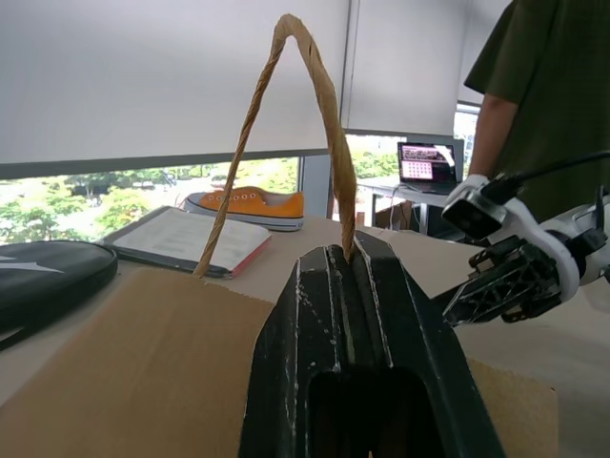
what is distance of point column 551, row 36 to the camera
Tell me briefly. The distance from the camera to point column 551, row 36 is 83.6 cm.
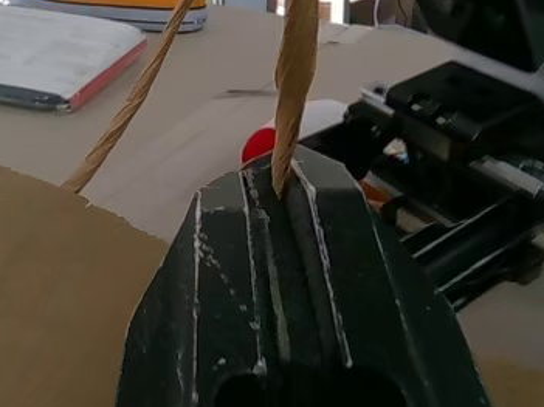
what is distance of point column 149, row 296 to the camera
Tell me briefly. The distance from the camera to point column 149, row 296 is 6.8 cm.
